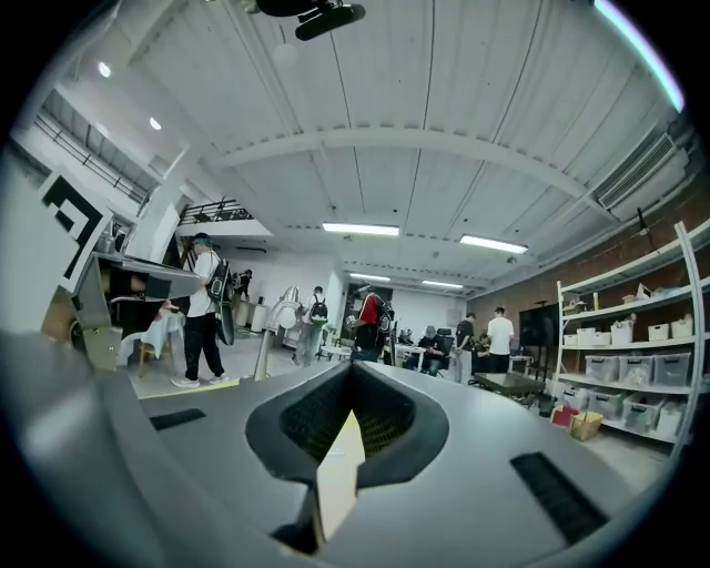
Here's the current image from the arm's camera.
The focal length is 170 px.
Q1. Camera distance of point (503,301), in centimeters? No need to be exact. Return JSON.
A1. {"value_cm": 377}

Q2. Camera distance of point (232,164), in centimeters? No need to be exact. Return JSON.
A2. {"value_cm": 172}

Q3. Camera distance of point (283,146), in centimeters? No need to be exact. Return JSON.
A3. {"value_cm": 150}

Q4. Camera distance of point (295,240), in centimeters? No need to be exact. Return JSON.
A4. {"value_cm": 436}

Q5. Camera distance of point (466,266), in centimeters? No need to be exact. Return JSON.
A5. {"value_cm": 394}

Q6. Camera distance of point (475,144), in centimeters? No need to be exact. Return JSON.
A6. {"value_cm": 114}

